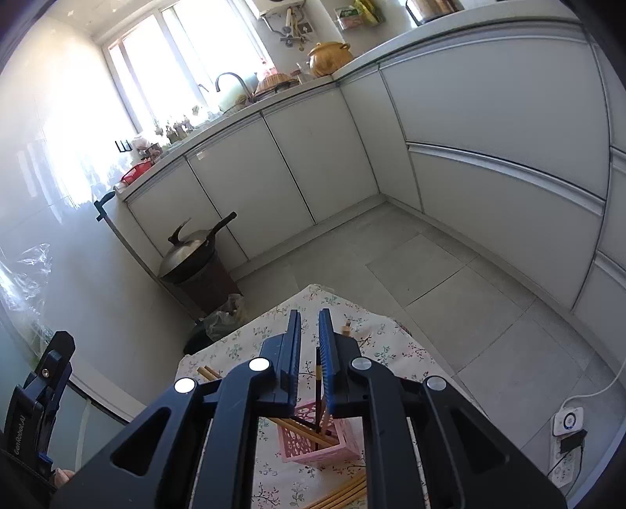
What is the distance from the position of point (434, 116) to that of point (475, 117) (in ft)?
0.532

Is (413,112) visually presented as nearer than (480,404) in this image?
No

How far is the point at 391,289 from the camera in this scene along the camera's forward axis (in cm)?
84.4

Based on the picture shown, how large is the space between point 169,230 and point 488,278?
1.404 metres

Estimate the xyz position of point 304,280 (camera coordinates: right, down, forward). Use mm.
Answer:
(-19, 99, 1110)

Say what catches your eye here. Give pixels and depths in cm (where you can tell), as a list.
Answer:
- power strip [562, 467]
- pink lattice holder [309, 446]: 25.7 cm
- dark chopstick [318, 378]

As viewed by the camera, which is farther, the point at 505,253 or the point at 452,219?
the point at 452,219

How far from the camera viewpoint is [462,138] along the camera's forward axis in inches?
20.09

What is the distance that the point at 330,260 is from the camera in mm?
1141

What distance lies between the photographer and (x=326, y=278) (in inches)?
41.36

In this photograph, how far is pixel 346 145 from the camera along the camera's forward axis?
112.0 cm

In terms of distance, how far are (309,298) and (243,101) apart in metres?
1.303

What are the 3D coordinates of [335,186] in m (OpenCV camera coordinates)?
(0.138, -0.378, 1.217)

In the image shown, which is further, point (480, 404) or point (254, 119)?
point (254, 119)

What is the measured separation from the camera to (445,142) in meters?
0.591

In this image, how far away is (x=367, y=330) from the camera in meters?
0.435

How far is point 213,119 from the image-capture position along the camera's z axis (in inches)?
53.97

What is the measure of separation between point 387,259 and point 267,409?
0.978 m
